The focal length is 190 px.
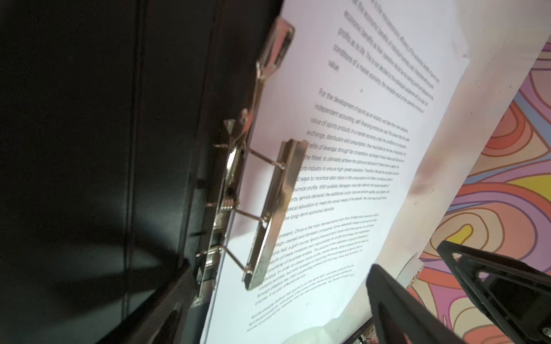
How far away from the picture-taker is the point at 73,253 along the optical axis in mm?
67

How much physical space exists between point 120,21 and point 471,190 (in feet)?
2.454

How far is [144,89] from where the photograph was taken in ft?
0.199

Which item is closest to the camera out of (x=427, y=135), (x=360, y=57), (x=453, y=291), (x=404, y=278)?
(x=360, y=57)

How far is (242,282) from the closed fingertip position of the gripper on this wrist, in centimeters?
4.2

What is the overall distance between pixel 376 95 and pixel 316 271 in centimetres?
14.6

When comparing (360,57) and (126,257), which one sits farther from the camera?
(360,57)

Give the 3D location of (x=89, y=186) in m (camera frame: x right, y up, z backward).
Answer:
(-0.061, -0.005, -0.062)

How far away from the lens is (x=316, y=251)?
0.166 m

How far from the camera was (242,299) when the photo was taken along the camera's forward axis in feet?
0.438

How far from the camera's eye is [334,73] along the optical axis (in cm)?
9.7

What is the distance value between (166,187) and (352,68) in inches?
4.10

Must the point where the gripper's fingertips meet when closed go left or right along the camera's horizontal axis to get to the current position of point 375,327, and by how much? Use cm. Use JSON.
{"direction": "right", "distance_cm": 4.5}

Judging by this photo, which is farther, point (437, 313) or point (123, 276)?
point (437, 313)

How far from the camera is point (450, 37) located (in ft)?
0.499

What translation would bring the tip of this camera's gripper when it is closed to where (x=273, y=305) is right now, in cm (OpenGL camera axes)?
(-0.2, -5.5, -6.5)

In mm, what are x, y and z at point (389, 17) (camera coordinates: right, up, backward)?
(60, 75, -102)

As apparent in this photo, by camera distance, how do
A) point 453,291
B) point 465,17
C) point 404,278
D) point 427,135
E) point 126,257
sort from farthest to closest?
point 453,291 > point 404,278 > point 427,135 > point 465,17 > point 126,257

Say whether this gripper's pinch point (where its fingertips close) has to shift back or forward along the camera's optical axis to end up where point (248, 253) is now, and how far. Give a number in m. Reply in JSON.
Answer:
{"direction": "forward", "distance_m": 0.022}

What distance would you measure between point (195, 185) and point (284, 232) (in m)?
0.072

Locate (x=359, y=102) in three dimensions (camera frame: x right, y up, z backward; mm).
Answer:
(50, 38, -117)

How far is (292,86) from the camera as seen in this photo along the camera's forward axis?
3.47 inches

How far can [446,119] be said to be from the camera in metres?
0.224

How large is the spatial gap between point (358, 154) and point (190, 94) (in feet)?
0.382

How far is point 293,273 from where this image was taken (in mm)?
159

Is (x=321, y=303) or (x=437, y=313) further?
(x=437, y=313)

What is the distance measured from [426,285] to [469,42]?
67.6cm
